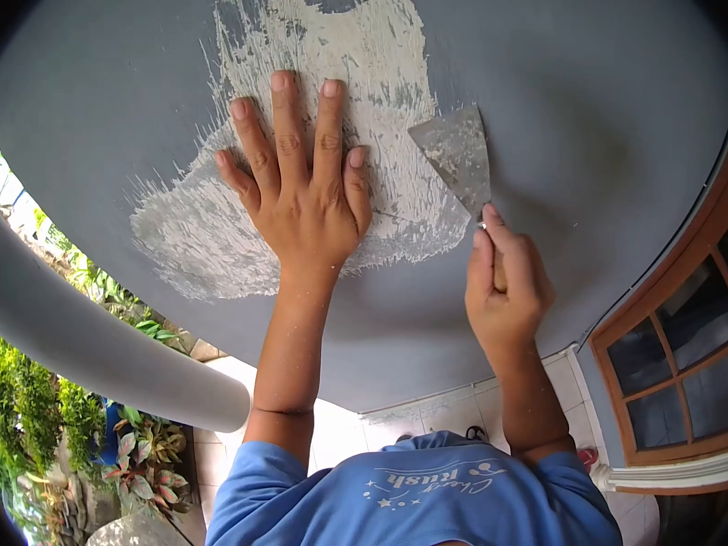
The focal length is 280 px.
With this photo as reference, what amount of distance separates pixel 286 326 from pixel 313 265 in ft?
0.257

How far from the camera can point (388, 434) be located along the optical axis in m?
1.222

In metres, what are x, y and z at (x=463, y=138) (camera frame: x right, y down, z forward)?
(0.077, -0.105, 0.189)

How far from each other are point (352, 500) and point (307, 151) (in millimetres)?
305

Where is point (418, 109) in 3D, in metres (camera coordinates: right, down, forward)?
(0.040, -0.120, 0.178)

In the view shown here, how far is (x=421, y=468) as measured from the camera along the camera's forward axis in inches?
10.04

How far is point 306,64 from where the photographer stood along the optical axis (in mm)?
137

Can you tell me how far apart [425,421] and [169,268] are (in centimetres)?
134.4

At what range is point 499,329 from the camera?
20.7cm

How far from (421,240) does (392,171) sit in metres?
0.100

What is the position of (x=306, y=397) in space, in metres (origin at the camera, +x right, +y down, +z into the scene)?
(-0.072, 0.155, 0.320)

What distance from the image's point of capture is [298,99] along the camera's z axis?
0.154 m

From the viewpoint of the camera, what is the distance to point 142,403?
3.186 feet

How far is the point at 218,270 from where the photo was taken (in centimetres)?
27.7

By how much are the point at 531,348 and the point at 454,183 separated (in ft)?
0.572

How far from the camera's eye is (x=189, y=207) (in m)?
0.203

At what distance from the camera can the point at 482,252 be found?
0.203 meters

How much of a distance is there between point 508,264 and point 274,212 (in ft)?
0.589
